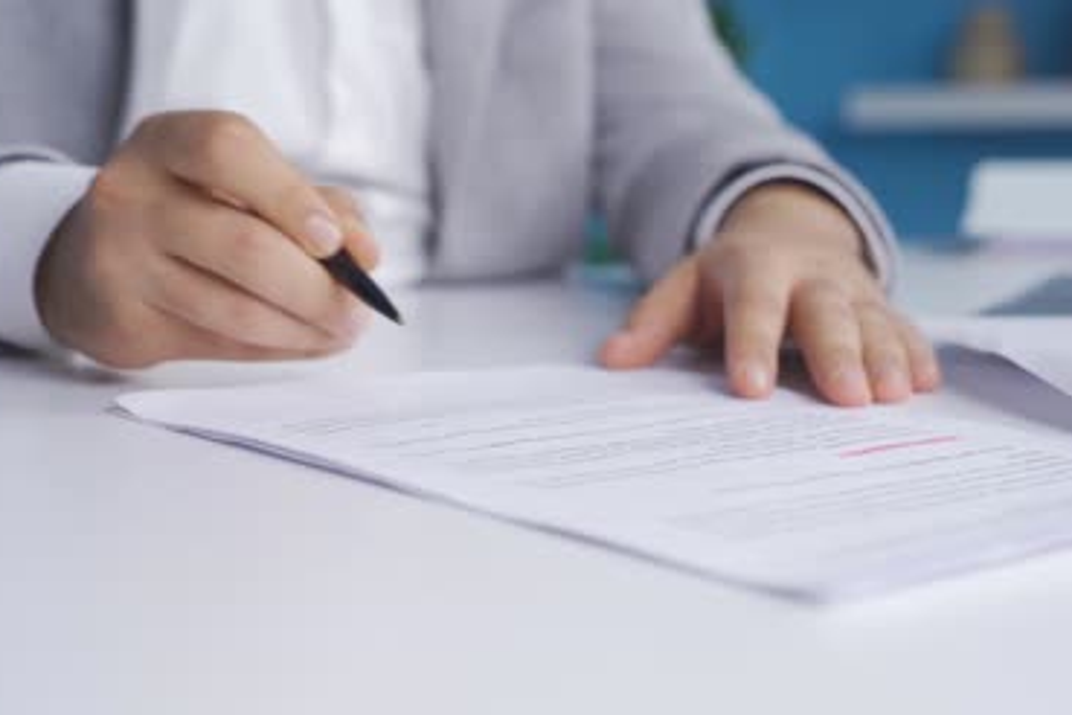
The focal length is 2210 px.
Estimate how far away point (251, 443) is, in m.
0.693
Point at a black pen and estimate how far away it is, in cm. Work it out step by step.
Position in the image: (361, 286)
Edge pixels: (332, 257), (402, 324)
Size in the image = √((402 − 332)² + (324 − 257)²) = 97 px
Real size ≈ 3.3 cm
Depth = focal length × real size ÷ size in the image = 2210 × 3.3 ÷ 97 = 75.2 cm
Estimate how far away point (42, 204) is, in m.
0.836
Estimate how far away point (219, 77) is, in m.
1.099
